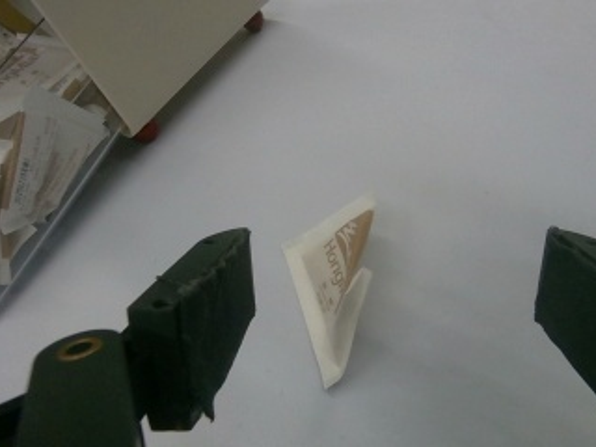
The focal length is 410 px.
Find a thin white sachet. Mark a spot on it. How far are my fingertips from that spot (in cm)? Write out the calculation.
Where the fingertips would meet: at (390, 246), depth ≈ 11.2 cm
Thin white sachet: at (325, 252), depth ≈ 17.1 cm
Forward = object depth - fingertip depth = 17.1 - 11.2 = 5.9 cm
Right of the fingertips ≈ -2.3 cm
Down from the fingertips ≈ 0.6 cm
Straight-line distance = sqrt(forward^2 + right^2 + down^2) = sqrt(5.9^2 + (-2.3)^2 + 0.6^2) = 6.4 cm
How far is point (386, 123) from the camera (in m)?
0.224
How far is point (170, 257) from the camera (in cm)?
19.1
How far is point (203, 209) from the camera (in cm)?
20.5
